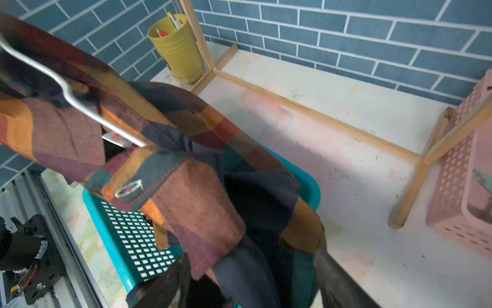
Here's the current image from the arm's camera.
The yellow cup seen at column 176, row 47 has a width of ten centimetres.
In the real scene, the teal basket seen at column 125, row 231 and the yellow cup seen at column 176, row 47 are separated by forty-four centimetres, point to point.
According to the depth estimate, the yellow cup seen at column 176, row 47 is forty-seven centimetres from the camera.
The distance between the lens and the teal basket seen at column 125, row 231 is twenty-nine centimetres.
